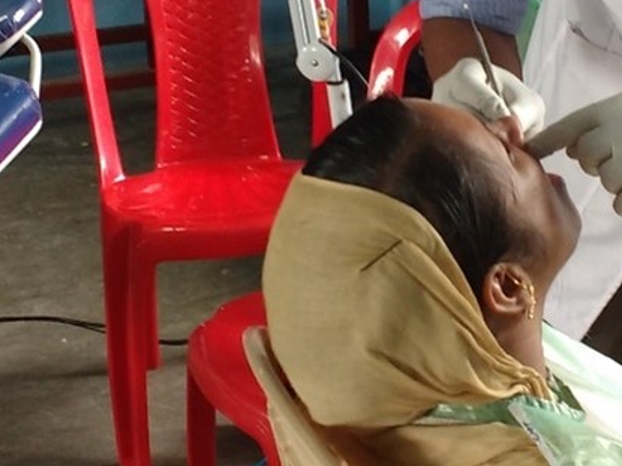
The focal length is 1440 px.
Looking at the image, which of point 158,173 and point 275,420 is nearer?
point 275,420

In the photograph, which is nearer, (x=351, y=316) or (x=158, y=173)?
(x=351, y=316)

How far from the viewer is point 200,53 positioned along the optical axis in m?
2.62

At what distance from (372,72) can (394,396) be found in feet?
4.35

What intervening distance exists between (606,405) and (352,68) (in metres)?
0.67

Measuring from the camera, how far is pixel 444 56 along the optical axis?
5.11ft

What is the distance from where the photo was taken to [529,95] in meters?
1.30

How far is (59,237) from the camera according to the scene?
344 centimetres

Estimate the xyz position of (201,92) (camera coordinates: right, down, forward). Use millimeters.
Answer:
(-196, -256, 2627)

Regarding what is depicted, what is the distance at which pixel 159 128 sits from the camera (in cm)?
261

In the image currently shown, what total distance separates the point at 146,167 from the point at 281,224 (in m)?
2.85

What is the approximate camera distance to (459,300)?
39.6 inches

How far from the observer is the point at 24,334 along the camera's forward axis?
2993mm

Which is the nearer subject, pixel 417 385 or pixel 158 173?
pixel 417 385

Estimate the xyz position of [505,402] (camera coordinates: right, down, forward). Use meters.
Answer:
(0.14, 0.12, 1.04)

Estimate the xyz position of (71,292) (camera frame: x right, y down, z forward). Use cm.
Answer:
(-51, 12, 316)

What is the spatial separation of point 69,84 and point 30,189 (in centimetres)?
69

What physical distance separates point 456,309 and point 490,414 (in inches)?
3.5

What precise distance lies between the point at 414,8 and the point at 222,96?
49 centimetres

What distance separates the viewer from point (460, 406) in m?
1.04

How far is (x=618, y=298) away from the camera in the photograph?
1.63 meters
